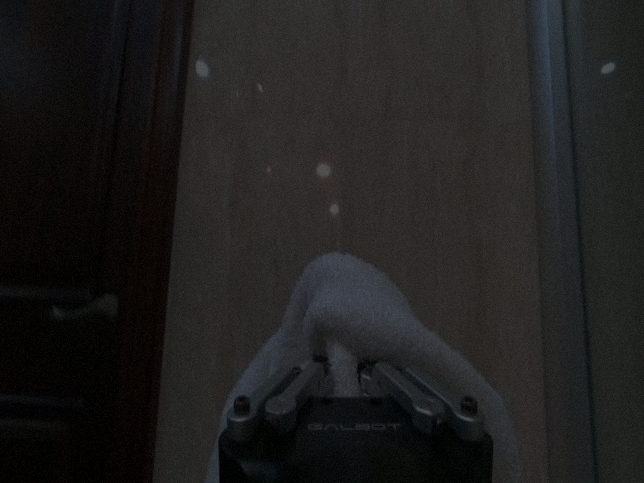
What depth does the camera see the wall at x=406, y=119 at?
Approx. 50.0 cm.

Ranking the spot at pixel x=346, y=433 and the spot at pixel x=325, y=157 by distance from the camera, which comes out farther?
The spot at pixel x=325, y=157.

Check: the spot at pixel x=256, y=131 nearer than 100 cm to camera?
Yep.

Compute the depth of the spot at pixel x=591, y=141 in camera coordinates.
Approx. 45.0 cm.

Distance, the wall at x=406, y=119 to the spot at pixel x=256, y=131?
Approx. 22.4 cm.

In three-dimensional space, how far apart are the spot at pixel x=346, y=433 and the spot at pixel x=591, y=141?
Approx. 50.2 cm.

